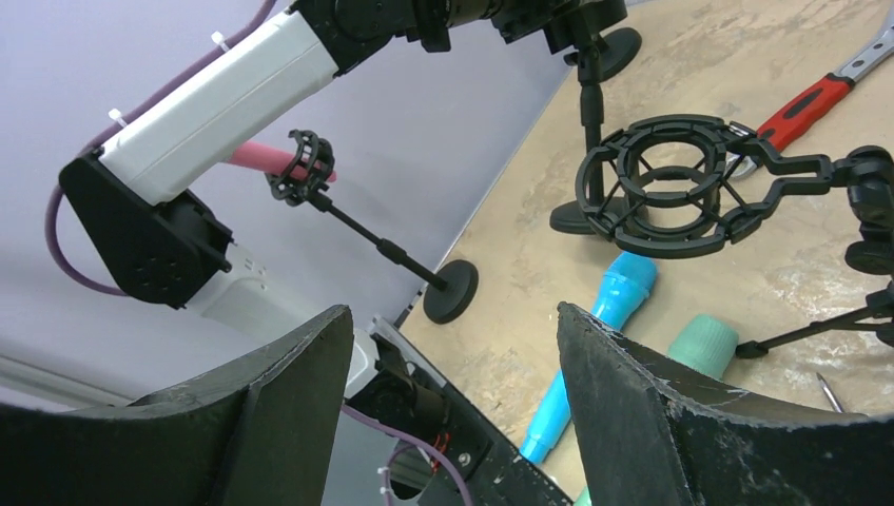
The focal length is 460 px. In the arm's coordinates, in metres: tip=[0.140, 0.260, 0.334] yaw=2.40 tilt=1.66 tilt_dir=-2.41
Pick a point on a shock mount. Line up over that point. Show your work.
Shock mount: pixel (632, 227)
Where the gripper would land: below the picture
Offset right in the picture ≈ 0.051 m
Offset up in the picture ≈ 0.101 m
Picture right, in the arm's axes = (cos(yaw), sin(yaw)) = (cos(2.40), sin(2.40)) = (-0.737, 0.675)
Picture up, in the arm's axes = (-sin(yaw), cos(yaw)) = (-0.675, -0.737)
Move = offset right × picture right + offset up × picture up = 0.051 × (-0.737, 0.675) + 0.101 × (-0.675, -0.737) = (-0.106, -0.040) m
New position = tip + move = (0.140, 0.260) + (-0.106, -0.040) = (0.034, 0.220) m
Distance to move = √((-0.106)² + (-0.040)²) = 0.113 m
Lined up before the move (within 0.02 m)? 0.113 ≥ 0.02, so no
